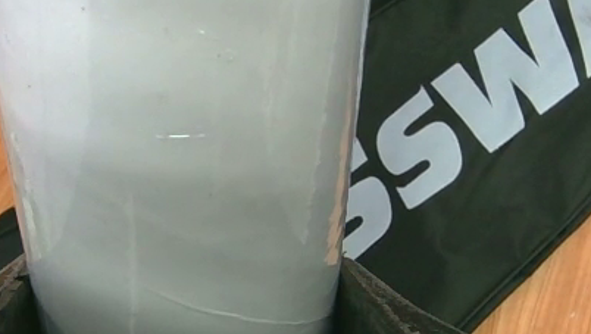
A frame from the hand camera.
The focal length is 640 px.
- measured depth of the white tube at x=177, y=55 (cm): 8
- viewer distance to the point at x=247, y=265 (cm): 10
- distance from camera to the point at x=178, y=184 (cm): 9
- measured distance the point at x=247, y=265 to the white tube at x=177, y=55 (cm): 4
- the point at x=262, y=69 depth (from camera) (cm): 9
- distance camera to the point at x=322, y=269 (cm): 11
- real distance the point at x=178, y=184 to the point at x=322, y=269 (cm): 3
- the point at x=327, y=97 z distance from camera (cm): 10
